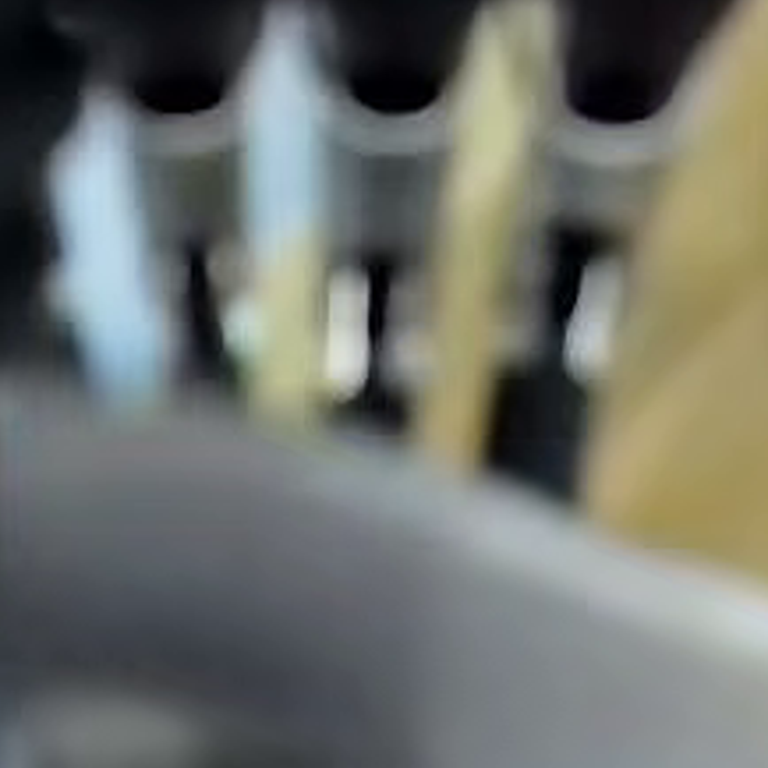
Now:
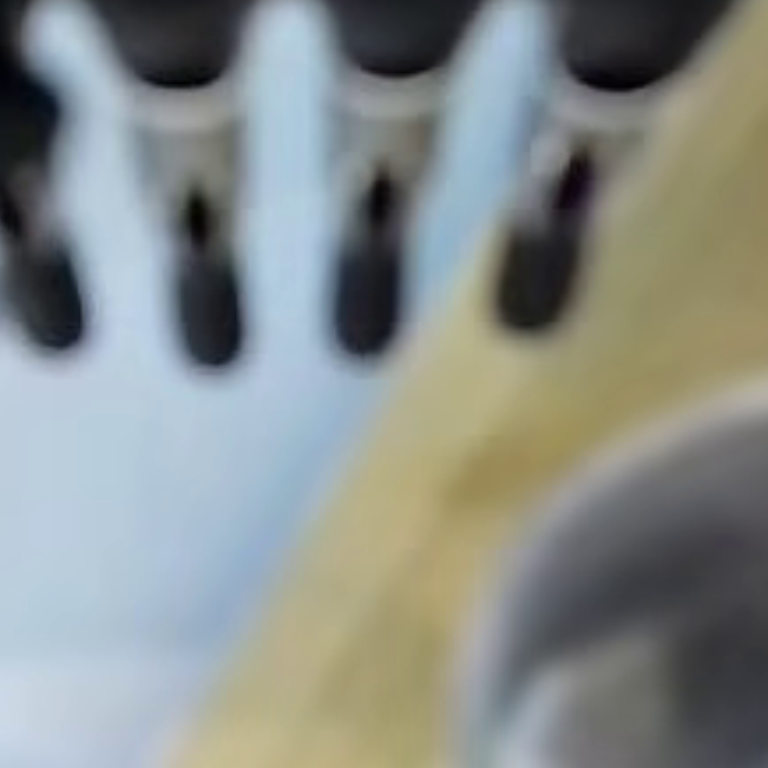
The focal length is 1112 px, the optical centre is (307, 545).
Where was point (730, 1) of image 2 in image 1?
on the gripper
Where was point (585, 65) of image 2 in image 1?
on the gripper
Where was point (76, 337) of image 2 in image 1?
on the gripper
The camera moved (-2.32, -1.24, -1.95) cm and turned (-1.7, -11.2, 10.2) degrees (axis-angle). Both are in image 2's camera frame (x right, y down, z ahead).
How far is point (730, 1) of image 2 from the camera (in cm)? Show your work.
Same point in image 1: it moves with the camera, so can't triangulate
Depth by eye ≈ 8.2 cm
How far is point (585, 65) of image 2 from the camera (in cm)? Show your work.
Same point in image 1: it moves with the camera, so can't triangulate
Depth by eye ≈ 9.4 cm
